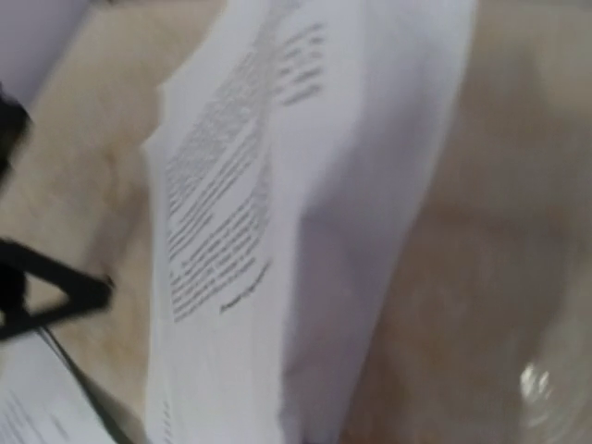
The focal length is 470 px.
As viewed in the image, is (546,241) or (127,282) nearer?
(546,241)

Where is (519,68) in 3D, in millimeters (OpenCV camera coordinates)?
(97, -65, 184)

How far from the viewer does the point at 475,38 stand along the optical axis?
0.201 m

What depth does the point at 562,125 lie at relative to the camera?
165mm

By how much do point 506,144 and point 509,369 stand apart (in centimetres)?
8.6

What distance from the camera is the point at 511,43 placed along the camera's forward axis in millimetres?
190

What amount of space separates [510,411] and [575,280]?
0.162 ft

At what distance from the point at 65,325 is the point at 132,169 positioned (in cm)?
12.1

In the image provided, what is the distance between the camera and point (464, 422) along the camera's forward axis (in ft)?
0.492

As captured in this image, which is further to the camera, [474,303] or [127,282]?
[127,282]

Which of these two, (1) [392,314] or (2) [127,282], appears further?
(2) [127,282]

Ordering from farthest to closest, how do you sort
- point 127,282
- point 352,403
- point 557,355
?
point 127,282 > point 352,403 > point 557,355

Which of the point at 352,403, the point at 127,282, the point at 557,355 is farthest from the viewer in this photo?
the point at 127,282

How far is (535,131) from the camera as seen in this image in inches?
6.73

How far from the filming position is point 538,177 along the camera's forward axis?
0.539 ft

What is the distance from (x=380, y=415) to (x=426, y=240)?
0.229 ft

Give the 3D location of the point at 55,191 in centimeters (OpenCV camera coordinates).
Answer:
(-21.1, -2.7, 39.6)

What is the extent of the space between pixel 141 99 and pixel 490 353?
317 mm

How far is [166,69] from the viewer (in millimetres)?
358

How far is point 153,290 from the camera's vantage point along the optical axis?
10.46 inches

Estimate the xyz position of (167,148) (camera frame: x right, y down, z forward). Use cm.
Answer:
(-8.1, -4.8, 30.2)

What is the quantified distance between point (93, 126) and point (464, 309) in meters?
0.357

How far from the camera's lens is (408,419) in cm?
16.1
